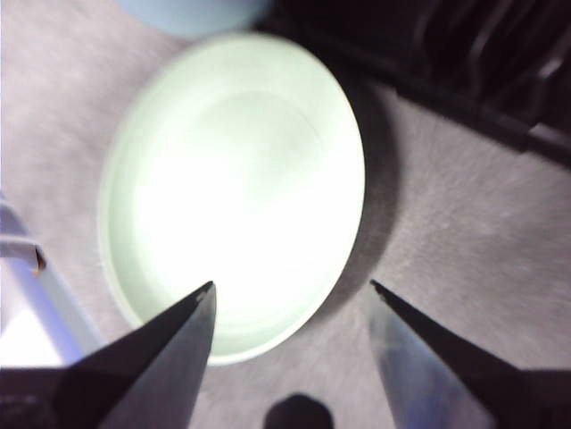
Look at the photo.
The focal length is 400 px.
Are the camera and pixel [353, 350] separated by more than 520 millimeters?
No
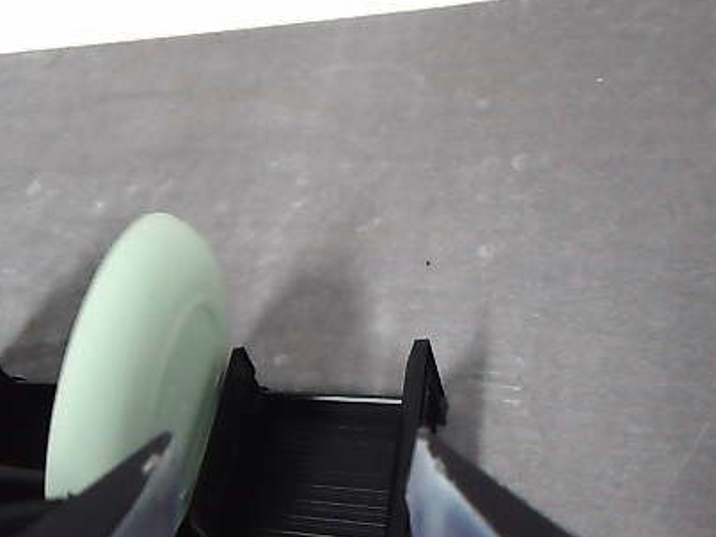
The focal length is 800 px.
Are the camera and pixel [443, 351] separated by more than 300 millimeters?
Yes
